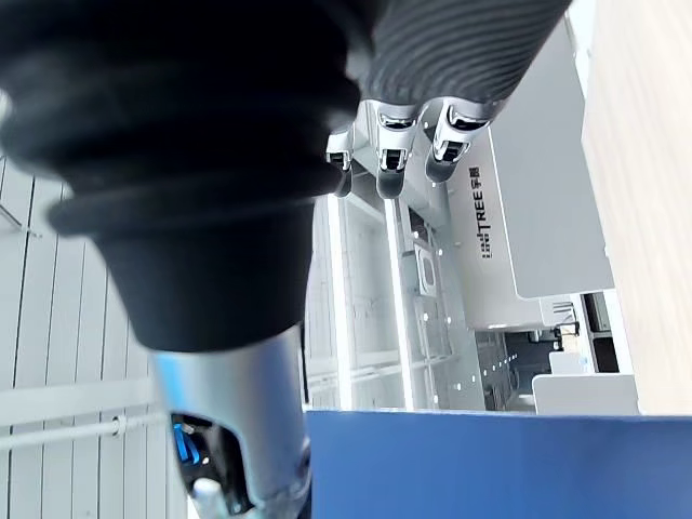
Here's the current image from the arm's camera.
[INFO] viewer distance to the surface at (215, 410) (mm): 74
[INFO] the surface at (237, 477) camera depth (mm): 66
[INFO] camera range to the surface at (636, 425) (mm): 160
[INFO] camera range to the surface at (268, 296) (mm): 66
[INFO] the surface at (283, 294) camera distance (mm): 68
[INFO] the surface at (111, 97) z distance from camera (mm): 46
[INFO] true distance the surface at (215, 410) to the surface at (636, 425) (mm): 203
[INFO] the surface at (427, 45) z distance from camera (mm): 81
